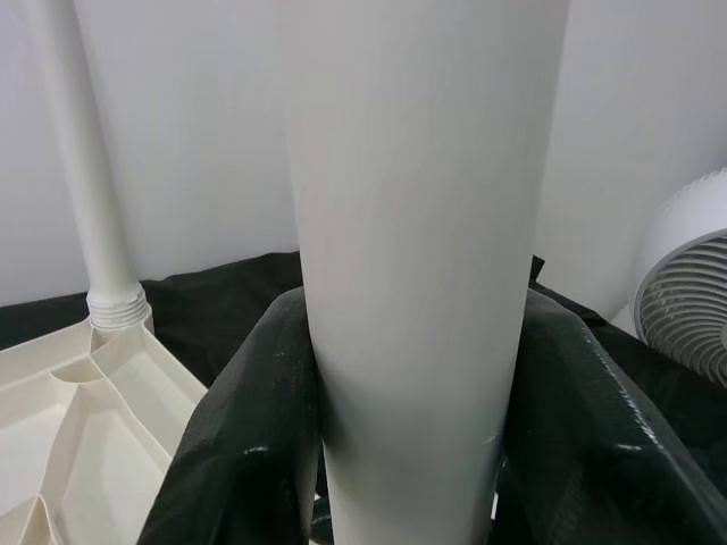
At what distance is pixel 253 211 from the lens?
56.5 cm

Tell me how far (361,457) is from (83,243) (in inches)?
14.78

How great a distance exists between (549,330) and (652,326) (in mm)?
599

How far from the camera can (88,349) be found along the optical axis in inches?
15.20

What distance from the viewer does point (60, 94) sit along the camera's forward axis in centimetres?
30.8

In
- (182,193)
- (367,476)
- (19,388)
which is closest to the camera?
(367,476)

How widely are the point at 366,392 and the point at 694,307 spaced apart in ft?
1.942

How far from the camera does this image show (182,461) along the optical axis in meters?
0.058

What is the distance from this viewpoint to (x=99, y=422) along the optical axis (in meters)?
0.379

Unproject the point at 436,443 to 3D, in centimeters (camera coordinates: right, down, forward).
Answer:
(1.1, 2.6, 6.8)

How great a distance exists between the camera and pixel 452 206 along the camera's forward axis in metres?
0.056

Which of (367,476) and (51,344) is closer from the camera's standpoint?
(367,476)

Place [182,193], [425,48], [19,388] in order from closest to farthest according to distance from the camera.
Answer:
[425,48]
[19,388]
[182,193]

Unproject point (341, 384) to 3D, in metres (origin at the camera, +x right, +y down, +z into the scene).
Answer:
(-0.003, 0.017, 0.069)

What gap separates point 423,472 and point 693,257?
54.9 cm

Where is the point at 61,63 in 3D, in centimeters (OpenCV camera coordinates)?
(-19.5, -13.5, 30.0)

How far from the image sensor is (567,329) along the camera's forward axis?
70 mm

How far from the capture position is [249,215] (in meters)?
0.564

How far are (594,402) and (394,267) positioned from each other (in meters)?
0.030

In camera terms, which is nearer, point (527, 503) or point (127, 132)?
point (527, 503)

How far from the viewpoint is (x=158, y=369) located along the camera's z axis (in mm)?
415

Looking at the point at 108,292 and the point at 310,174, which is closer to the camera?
the point at 310,174

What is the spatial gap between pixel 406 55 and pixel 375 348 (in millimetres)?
36
